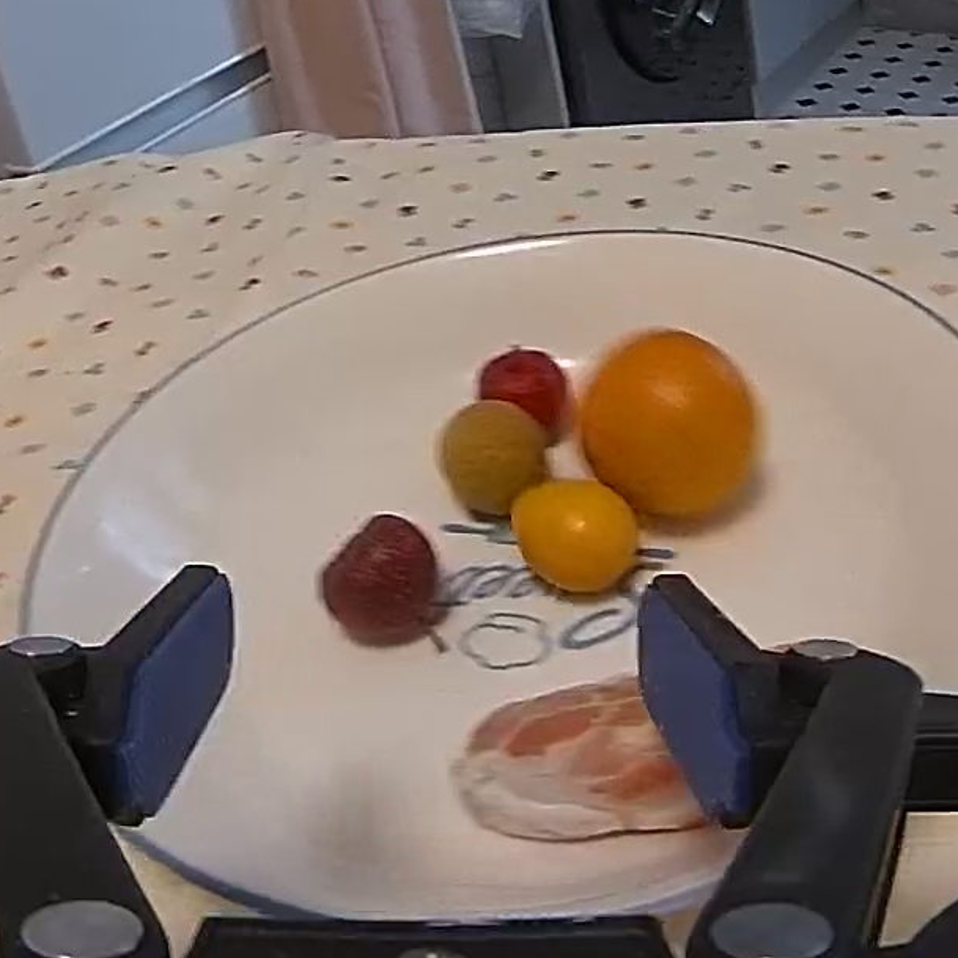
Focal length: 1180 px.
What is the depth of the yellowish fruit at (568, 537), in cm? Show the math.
Real size ≈ 2.6 cm
Edge pixels: (515, 537), (639, 537)
Size in the image = 639 − 515 = 124 px
Distance from the camera = focal length × real size / size in the image = 1180 × 2.6 / 124 = 24.7 cm
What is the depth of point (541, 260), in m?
0.315
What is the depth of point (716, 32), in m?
2.021
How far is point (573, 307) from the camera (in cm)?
30.8
